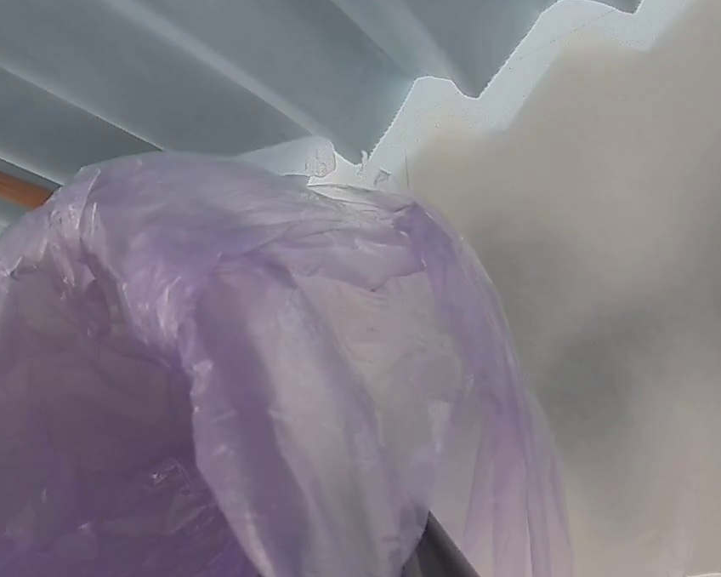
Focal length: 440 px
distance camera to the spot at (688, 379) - 300 millimeters.
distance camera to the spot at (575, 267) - 406 millimeters.
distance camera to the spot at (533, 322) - 415 millimeters.
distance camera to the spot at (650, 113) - 385 millimeters.
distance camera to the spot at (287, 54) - 499 millimeters.
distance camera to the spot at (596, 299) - 381 millimeters.
